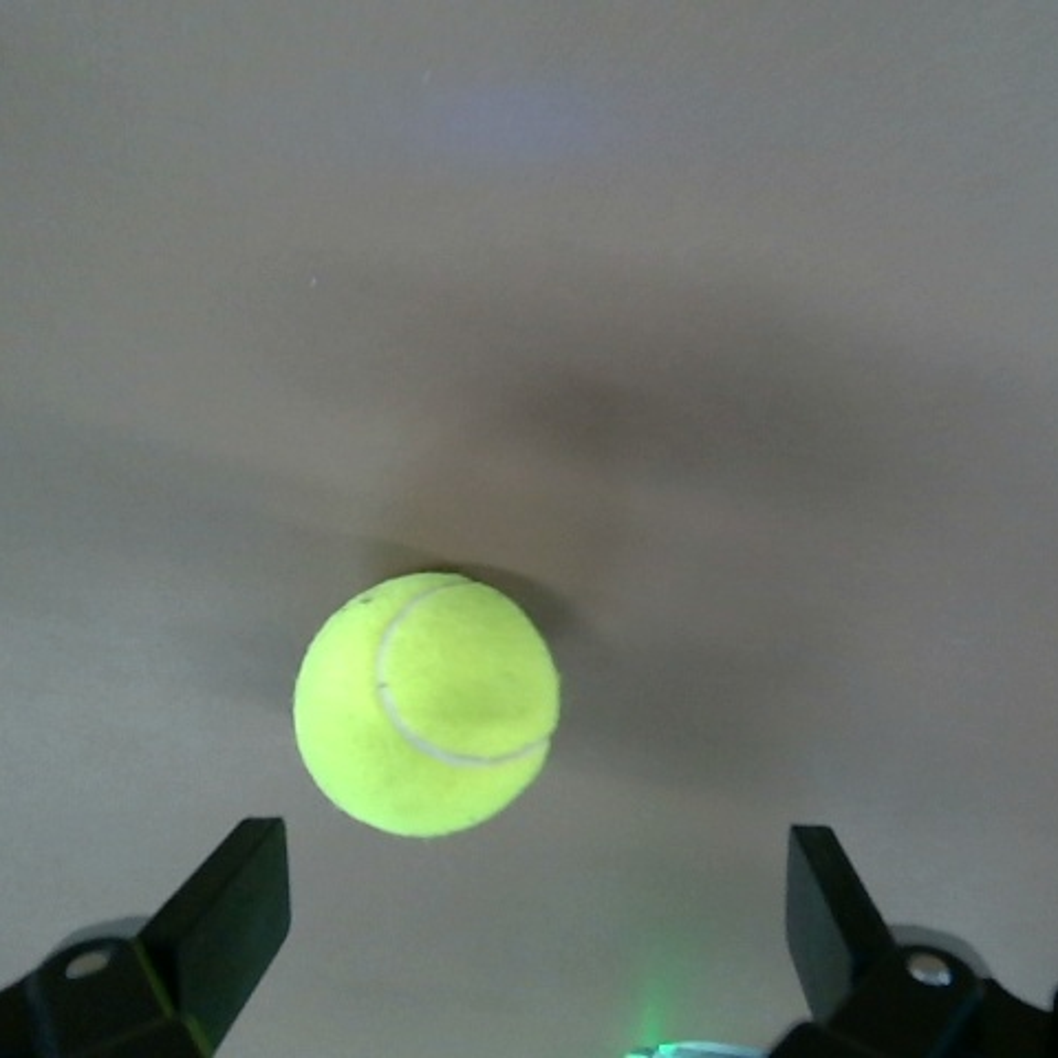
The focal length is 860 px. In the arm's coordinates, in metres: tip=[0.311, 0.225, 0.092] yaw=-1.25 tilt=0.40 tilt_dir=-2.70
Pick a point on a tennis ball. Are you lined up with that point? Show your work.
Tennis ball: at (426, 682)
Where the gripper would land: (543, 699)
Offset right in the picture ~ -0.025 m
Offset up in the picture ~ 0.014 m
Picture right, in the arm's axes = (cos(yaw), sin(yaw)) = (cos(-1.25), sin(-1.25)) = (0.315, -0.949)
Picture up, in the arm's axes = (-sin(yaw), cos(yaw)) = (0.949, 0.315)
Move = offset right * picture right + offset up * picture up = -0.025 * (0.315, -0.949) + 0.014 * (0.949, 0.315) = (0.005, 0.028) m
New position = tip + move = (0.311, 0.225) + (0.005, 0.028) = (0.316, 0.253) m
Distance to move = sqrt(0.005**2 + 0.028**2) = 0.028 m
Lined up (within 0.02 m)? 0.028 >= 0.02, so no
